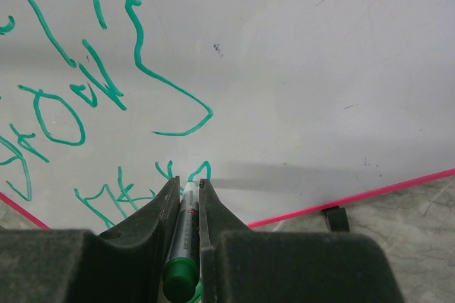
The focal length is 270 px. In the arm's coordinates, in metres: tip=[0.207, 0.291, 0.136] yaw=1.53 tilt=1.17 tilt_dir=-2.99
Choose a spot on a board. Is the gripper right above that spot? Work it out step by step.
Board: pixel (287, 99)
Where the gripper would land: (226, 194)
Error right in the picture: about 0.052 m
Error up in the picture: about 0.046 m
Picture right, in the arm's axes = (cos(yaw), sin(yaw)) = (cos(1.53), sin(1.53)) = (0.041, 0.999)
Picture up, in the arm's axes = (-sin(yaw), cos(yaw)) = (-0.999, 0.041)
Move = error right * picture right + error up * picture up = 0.052 * (0.041, 0.999) + 0.046 * (-0.999, 0.041) = (-0.044, 0.054) m
Goal = tip + move = (0.207, 0.291) + (-0.044, 0.054) = (0.163, 0.345) m
Length of the move = sqrt((-0.044)^2 + 0.054^2) = 0.070 m
Lined up (within 0.02 m)? 0.070 >= 0.02, so no
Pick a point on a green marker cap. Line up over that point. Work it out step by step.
Green marker cap: pixel (179, 274)
Where the gripper would land: (226, 194)
Error right in the picture: about 0.026 m (as if seen from straight overhead; perspective puts the point's pixel left of the landing spot)
Error up in the picture: about -0.034 m
Picture right, in the arm's axes = (cos(yaw), sin(yaw)) = (cos(1.53), sin(1.53)) = (0.041, 0.999)
Picture up, in the arm's axes = (-sin(yaw), cos(yaw)) = (-0.999, 0.041)
Move = error right * picture right + error up * picture up = 0.026 * (0.041, 0.999) + (-0.034) * (-0.999, 0.041) = (0.035, 0.025) m
Goal = tip + move = (0.207, 0.291) + (0.035, 0.025) = (0.242, 0.316) m
Length of the move = sqrt(0.035^2 + 0.025^2) = 0.043 m
Lined up already (within 0.02 m)? 0.043 >= 0.02, so no
